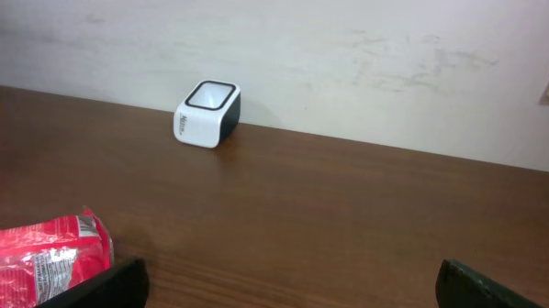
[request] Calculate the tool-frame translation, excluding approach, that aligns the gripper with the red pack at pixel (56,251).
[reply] 198 mm left, 99 mm down
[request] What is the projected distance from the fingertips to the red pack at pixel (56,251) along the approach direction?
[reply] 122 mm
